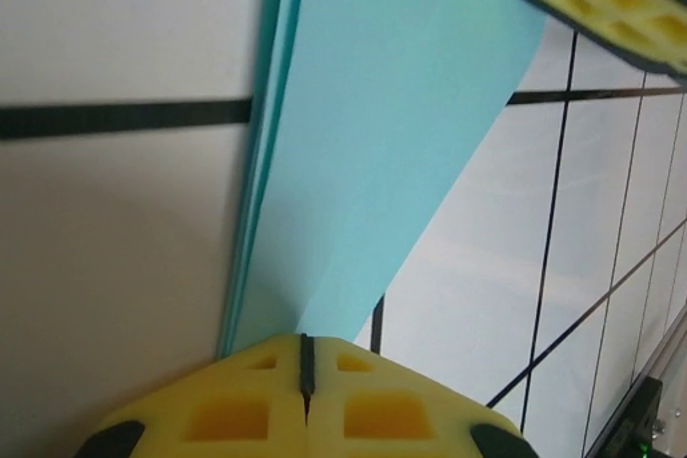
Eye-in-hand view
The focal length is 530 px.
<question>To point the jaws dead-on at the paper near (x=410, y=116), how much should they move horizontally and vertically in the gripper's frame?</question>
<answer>0.022m right and 0.033m up.</answer>
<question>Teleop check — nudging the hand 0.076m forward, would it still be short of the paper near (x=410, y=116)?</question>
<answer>No.</answer>
